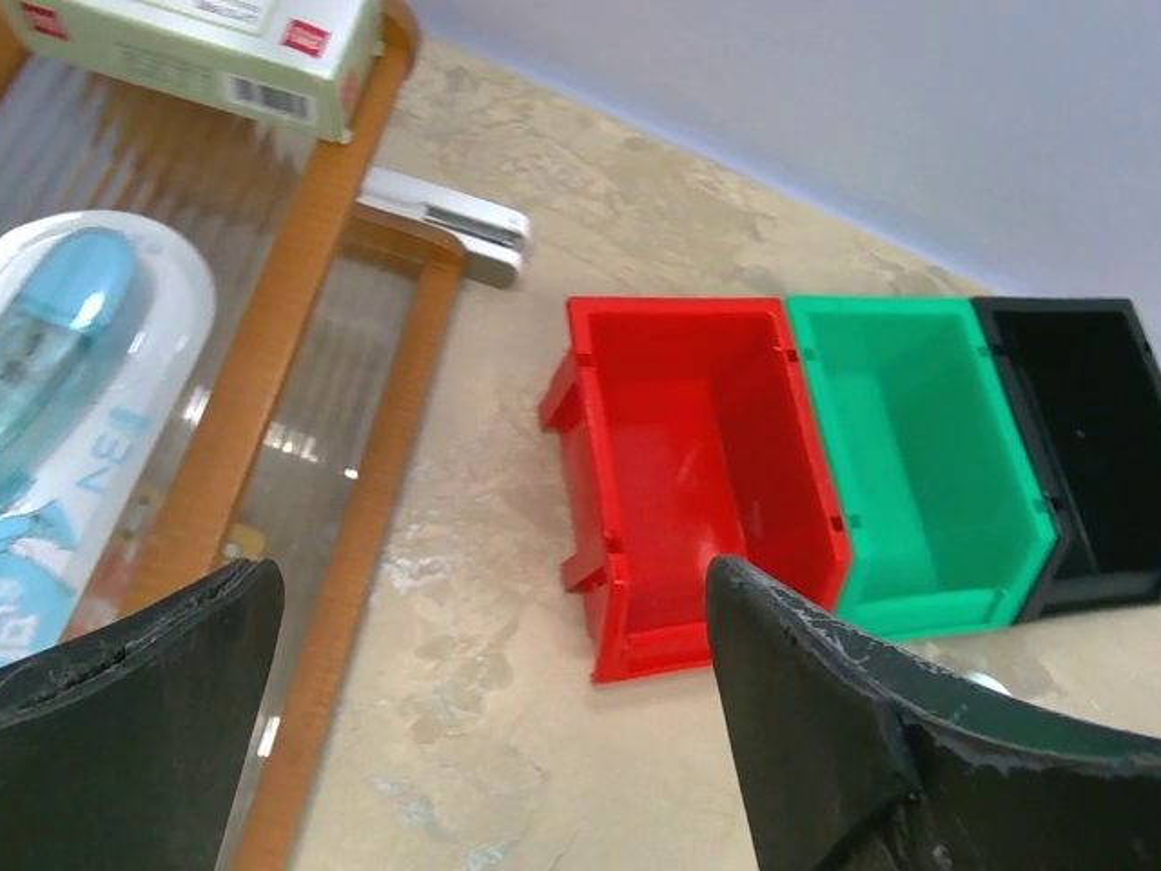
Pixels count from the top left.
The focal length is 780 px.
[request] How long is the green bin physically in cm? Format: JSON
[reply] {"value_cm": 18.1}
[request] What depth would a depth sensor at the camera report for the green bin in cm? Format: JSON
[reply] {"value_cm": 45.3}
